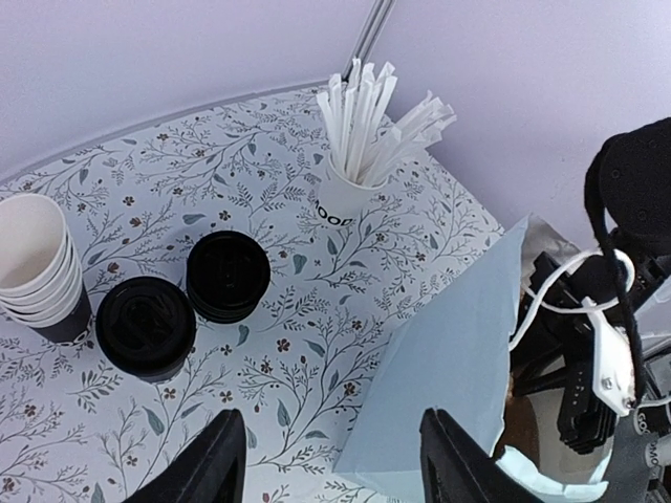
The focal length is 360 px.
Query: Distance to the spot at pixel (396, 206) exceeds distance to the takeout coffee at (145, 327) by how much (meters)? Leave out the unit.
Result: 0.368
Query: depth from camera for the spot at pixel (109, 467)
In meters, please. Leave out the unit.
Result: 0.265
Query: farther from camera: the spot at pixel (478, 170) than the spot at pixel (107, 209)?
Result: Yes
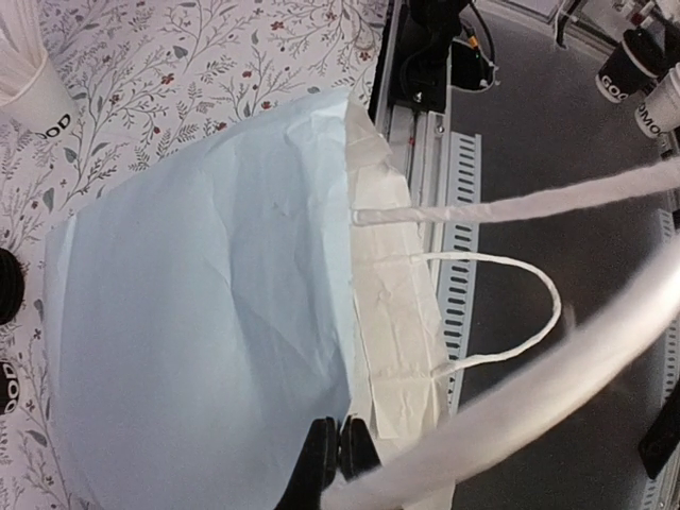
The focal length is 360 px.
Query: Distance to the spot at pixel (395, 17) exceeds distance to the spot at pixel (565, 441) by how much (meters)? Leave out the unit.
Result: 0.134
Query: depth from camera for the spot at pixel (457, 32)
In meters, please. Leave out the unit.
Result: 0.345
Query: farther from camera: the spot at pixel (572, 435) than the spot at pixel (575, 257)?
Result: No
